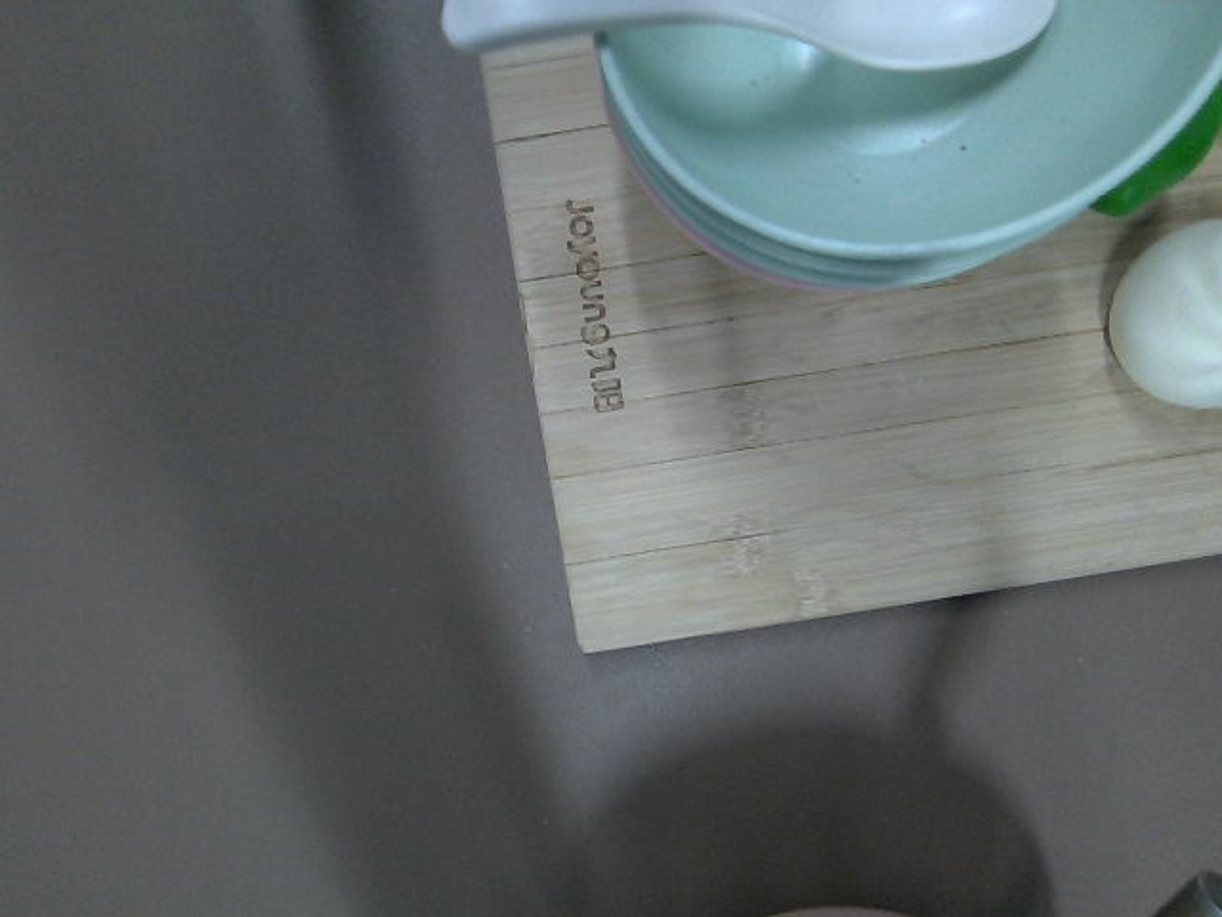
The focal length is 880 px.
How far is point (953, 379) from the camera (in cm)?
29.9
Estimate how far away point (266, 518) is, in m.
0.320
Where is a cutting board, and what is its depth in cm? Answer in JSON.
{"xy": [770, 453], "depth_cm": 30.2}
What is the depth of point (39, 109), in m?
0.299
